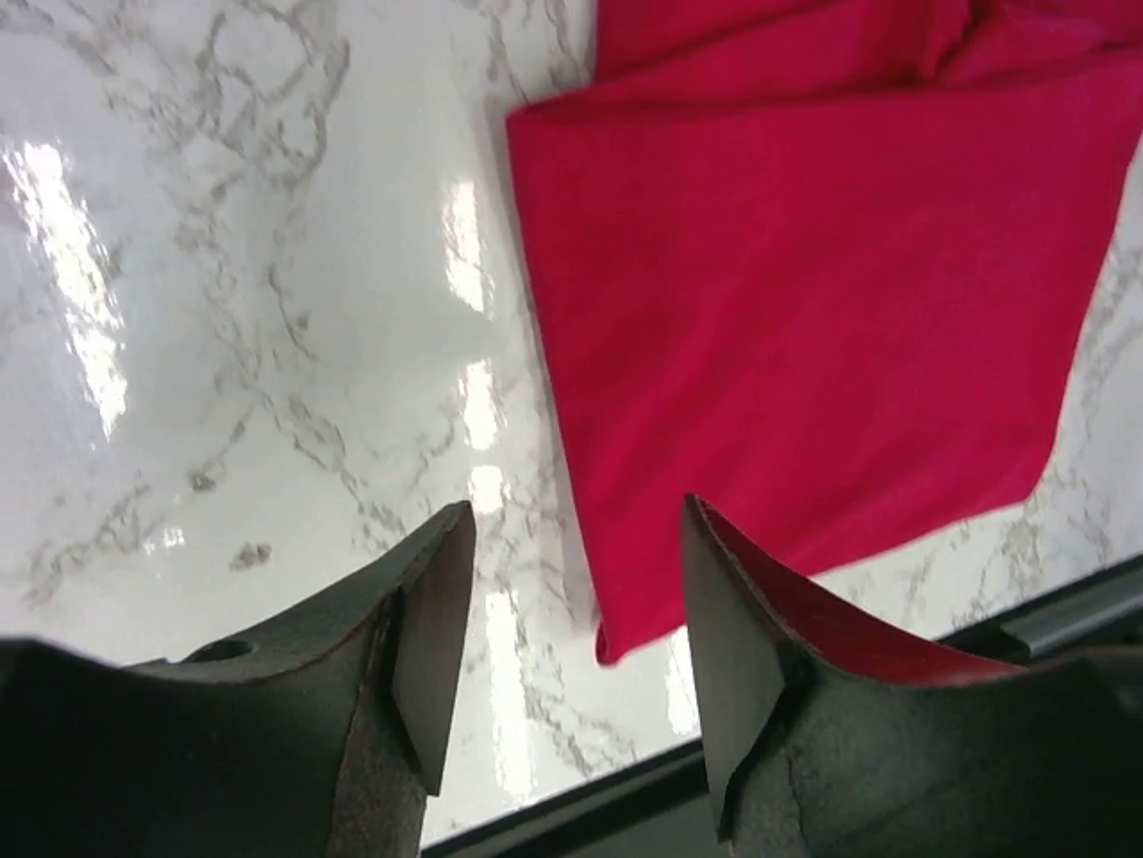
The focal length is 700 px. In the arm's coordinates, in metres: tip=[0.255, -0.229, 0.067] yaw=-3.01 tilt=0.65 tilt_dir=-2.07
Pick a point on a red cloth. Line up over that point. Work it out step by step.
Red cloth: at (815, 224)
Spot straight below the gripper: (489, 427)
Offset right in the image ≈ 0.099 m
Offset up in the image ≈ 0.053 m
Image right, in the arm's axes = (cos(yaw), sin(yaw)) = (cos(-3.01), sin(-3.01)) = (-0.991, -0.131)
Image up, in the arm's axes = (-sin(yaw), cos(yaw)) = (0.131, -0.991)
Move = offset right · image right + offset up · image up = 0.099 · (-0.991, -0.131) + 0.053 · (0.131, -0.991) = (-0.091, -0.065) m
Target = tip + move = (0.255, -0.229) + (-0.091, -0.065) = (0.164, -0.294) m
Length of the move = √((-0.091)² + (-0.065)²) = 0.112 m
Lined up before moving (within 0.02 m)? 0.112 ≥ 0.02, so no
